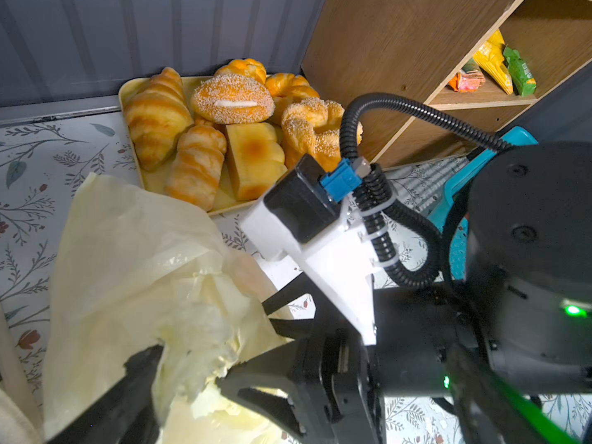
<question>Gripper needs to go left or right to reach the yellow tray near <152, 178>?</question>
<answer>left</answer>
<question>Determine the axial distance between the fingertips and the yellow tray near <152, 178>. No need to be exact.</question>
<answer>11 inches</answer>
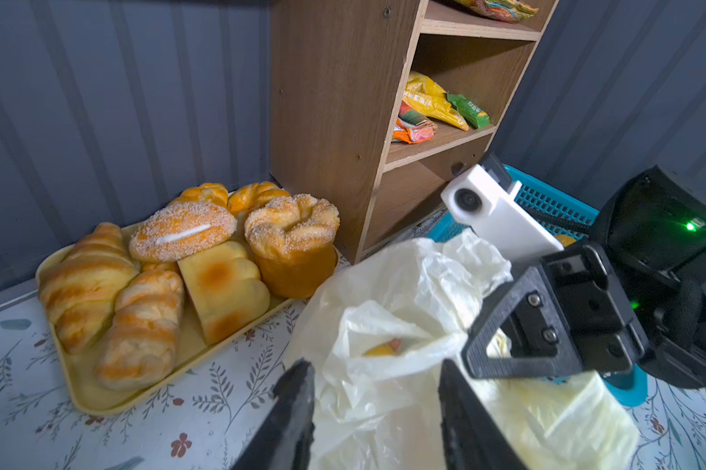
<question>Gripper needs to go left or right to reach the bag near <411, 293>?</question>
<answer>right</answer>
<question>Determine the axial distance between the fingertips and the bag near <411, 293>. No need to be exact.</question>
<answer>3 inches</answer>
